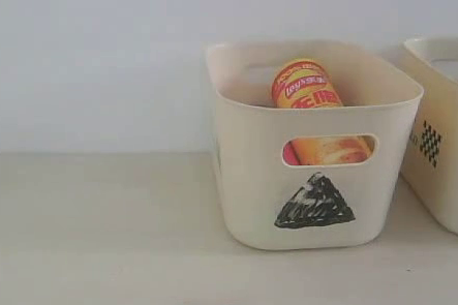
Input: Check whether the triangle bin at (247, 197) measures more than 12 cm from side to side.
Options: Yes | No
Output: Yes
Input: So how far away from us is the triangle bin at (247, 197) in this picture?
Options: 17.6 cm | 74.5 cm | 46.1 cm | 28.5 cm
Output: 46.1 cm
